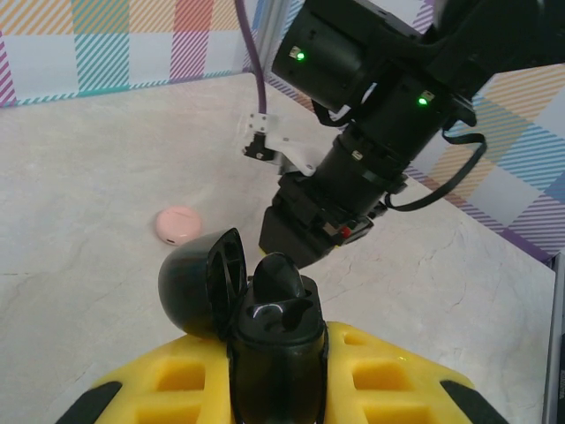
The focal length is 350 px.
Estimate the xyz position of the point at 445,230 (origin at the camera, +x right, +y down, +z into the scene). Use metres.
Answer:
(0.270, 0.029, 0.554)

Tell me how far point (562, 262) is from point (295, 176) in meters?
0.587

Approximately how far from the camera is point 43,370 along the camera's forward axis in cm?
25.5

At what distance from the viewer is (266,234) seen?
0.963 feet

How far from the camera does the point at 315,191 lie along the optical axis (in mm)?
271

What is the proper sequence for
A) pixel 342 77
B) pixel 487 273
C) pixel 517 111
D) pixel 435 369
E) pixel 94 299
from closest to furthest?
pixel 435 369 → pixel 342 77 → pixel 94 299 → pixel 487 273 → pixel 517 111

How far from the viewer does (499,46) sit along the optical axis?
178 mm

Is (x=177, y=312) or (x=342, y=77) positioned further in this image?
(x=342, y=77)

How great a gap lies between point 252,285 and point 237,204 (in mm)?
372

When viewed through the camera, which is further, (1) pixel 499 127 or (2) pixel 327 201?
(1) pixel 499 127

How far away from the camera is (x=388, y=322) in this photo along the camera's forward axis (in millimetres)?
383

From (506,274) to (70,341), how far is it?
22.30 inches

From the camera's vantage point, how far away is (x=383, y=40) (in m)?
0.211

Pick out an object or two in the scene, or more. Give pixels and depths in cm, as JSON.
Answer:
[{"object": "black charging case", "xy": [282, 340], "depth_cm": 6.6}]

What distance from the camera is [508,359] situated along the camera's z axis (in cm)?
39.6

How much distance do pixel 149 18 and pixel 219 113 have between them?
18.8cm

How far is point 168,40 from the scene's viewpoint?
0.621 meters

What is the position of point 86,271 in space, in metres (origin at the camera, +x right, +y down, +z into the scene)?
(-0.179, 0.055, 0.322)
